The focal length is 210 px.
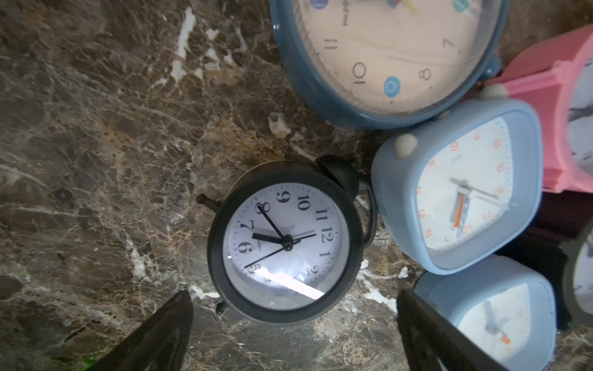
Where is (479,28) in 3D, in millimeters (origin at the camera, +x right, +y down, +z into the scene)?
(103, -81, 115)

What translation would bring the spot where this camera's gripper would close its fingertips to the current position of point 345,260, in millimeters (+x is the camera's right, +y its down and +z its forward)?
(30, -10, 25)

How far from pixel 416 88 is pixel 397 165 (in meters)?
0.044

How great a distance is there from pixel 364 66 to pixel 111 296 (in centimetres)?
21.1

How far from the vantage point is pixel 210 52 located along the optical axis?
12.7cm

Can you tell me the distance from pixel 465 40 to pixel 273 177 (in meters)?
0.130

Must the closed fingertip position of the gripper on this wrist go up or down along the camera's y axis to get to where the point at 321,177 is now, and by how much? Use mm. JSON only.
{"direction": "up", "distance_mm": 54}

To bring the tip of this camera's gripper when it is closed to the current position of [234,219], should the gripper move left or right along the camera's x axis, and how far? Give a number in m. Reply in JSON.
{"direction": "left", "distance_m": 0.031}

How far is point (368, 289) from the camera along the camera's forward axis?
17.1 cm

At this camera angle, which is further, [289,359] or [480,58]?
[289,359]

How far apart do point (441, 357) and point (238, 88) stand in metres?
0.152

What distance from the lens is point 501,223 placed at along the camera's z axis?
0.141m

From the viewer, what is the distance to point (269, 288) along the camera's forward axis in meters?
0.118

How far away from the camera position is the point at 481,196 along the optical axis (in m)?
0.135

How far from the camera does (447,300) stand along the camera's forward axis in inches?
5.86

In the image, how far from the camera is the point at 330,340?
0.173 m

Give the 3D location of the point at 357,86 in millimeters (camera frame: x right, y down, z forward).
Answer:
(35, -51, 114)

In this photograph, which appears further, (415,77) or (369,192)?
(369,192)

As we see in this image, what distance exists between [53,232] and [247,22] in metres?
0.172

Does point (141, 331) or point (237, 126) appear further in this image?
point (237, 126)

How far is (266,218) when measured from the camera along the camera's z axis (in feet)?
0.371

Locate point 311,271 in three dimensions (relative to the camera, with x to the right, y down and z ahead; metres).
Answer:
(0.010, 0.047, 0.121)

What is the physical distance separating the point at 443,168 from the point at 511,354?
17.0 cm

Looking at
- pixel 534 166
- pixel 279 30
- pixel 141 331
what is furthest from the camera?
pixel 534 166

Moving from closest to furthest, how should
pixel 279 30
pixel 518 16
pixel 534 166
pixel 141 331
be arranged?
pixel 141 331 → pixel 279 30 → pixel 534 166 → pixel 518 16

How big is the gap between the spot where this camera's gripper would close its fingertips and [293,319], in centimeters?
3.3

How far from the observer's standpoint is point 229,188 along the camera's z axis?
0.141 metres
